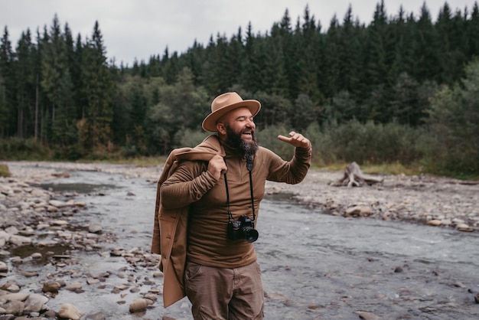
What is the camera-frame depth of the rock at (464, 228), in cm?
967.2
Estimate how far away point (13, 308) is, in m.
4.56
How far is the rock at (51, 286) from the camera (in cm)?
541.8
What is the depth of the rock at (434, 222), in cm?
1041.8
